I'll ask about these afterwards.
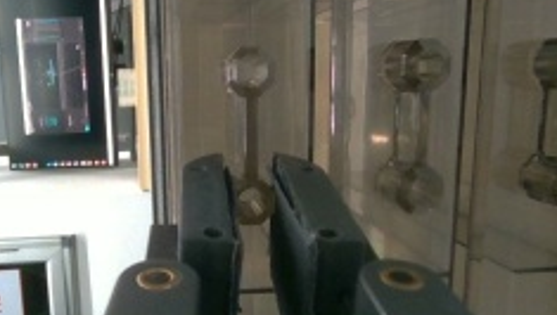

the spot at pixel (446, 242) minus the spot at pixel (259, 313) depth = 2.5 centimetres.
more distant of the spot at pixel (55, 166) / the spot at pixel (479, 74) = The spot at pixel (55, 166).
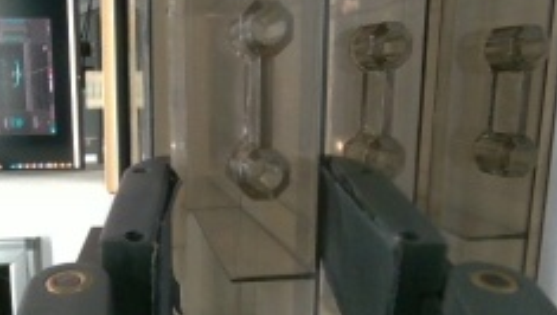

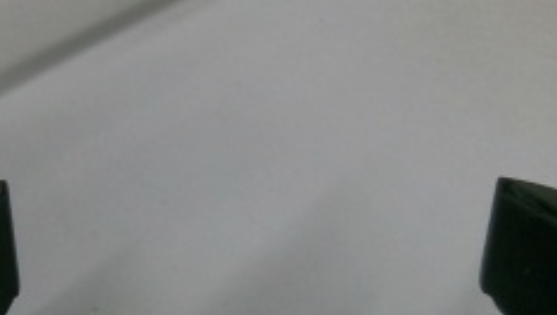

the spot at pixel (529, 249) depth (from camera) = 8.9 centimetres.
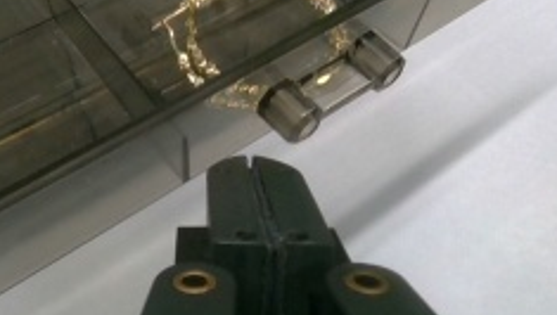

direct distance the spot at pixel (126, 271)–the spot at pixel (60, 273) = 2.3 centimetres.
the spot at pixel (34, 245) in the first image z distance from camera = 121.7 centimetres.
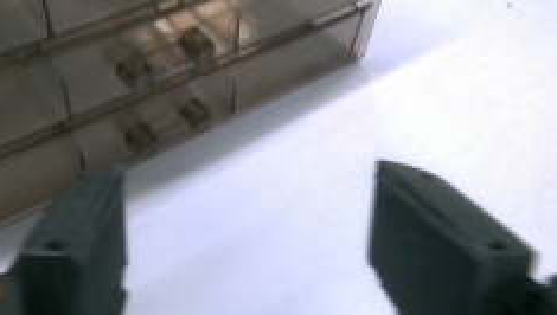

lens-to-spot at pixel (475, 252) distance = 7.5 centimetres.
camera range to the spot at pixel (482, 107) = 26.4 centimetres.
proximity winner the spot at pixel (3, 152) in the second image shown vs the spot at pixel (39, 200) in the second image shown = The spot at pixel (39, 200) in the second image shown.
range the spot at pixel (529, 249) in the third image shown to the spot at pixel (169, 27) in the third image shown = 12.9 centimetres.
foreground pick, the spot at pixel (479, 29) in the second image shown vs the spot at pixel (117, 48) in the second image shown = The spot at pixel (479, 29) in the second image shown.
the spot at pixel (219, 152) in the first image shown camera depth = 9.5 centimetres.
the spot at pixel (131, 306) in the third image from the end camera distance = 11.6 centimetres.
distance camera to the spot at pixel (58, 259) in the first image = 123.6 centimetres.
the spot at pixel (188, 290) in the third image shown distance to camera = 12.2 centimetres.
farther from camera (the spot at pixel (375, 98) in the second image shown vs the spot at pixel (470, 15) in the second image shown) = The spot at pixel (470, 15) in the second image shown.
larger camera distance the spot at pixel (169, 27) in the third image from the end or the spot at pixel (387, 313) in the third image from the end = The spot at pixel (169, 27) in the third image from the end.
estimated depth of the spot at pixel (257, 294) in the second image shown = 9.7 centimetres.
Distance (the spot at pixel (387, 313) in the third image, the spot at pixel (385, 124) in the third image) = 6.0 centimetres.
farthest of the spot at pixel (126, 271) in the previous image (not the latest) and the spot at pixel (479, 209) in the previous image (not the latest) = The spot at pixel (479, 209) in the previous image (not the latest).
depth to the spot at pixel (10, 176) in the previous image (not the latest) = 17.5 centimetres.
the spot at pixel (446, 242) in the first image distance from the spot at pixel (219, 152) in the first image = 6.0 centimetres.
